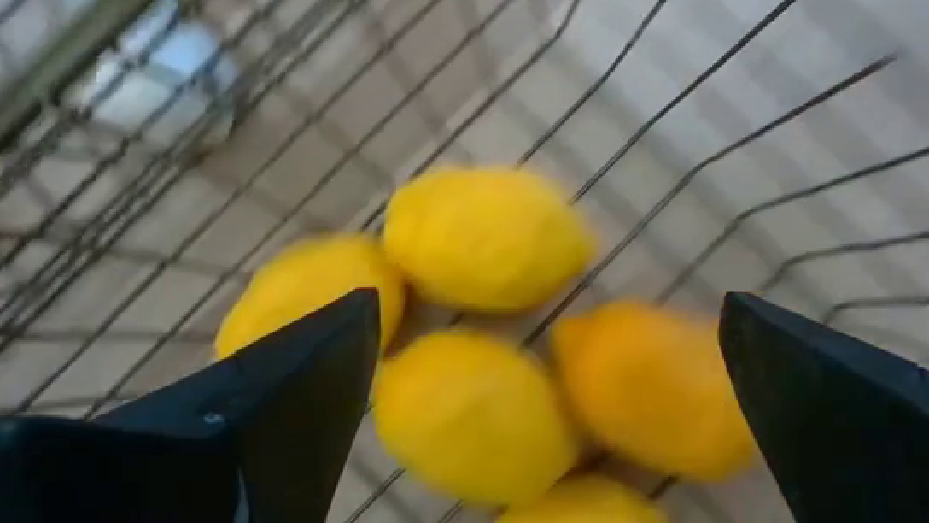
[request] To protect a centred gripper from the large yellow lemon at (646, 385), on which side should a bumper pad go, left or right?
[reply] right
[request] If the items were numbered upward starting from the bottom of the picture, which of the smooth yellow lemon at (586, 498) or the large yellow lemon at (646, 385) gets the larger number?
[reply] the large yellow lemon
